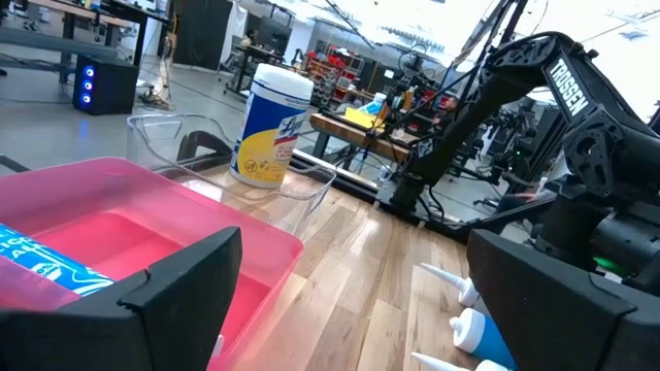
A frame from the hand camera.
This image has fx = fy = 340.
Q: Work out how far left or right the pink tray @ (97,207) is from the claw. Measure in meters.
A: left: 0.289 meters
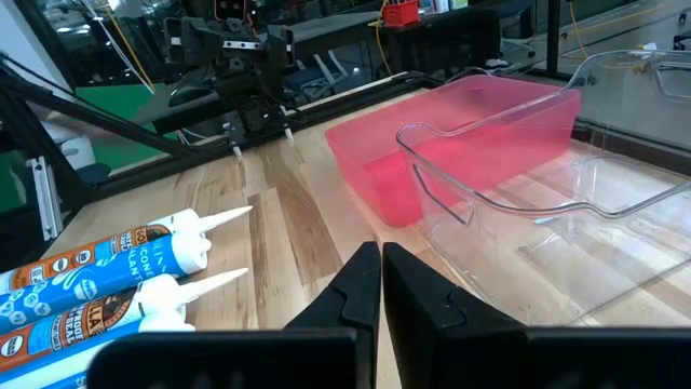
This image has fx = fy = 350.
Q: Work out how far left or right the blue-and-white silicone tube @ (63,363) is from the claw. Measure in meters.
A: left: 0.218 meters
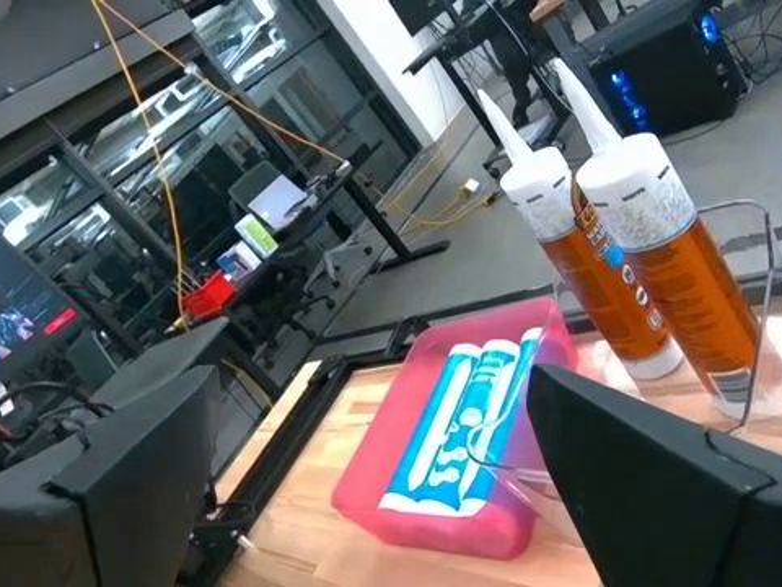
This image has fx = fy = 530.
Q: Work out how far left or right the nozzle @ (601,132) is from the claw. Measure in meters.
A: right: 0.152 meters
